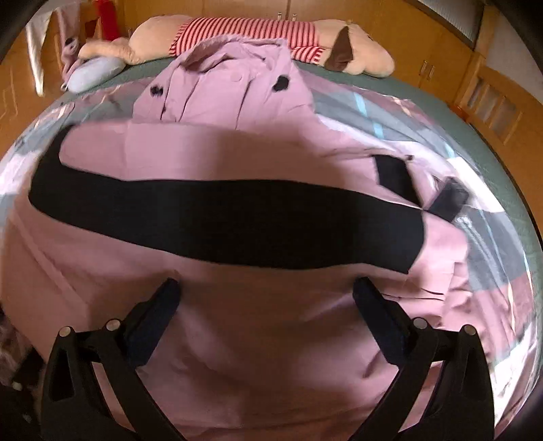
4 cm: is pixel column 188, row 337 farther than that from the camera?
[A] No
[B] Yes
B
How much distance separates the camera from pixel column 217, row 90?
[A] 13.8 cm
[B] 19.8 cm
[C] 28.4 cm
B
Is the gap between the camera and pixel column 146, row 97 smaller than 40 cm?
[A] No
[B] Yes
B
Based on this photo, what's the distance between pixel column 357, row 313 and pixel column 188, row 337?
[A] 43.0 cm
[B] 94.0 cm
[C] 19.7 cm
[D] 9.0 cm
D
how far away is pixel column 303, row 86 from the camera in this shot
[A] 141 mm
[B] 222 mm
B
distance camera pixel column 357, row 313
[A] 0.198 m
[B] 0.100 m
B
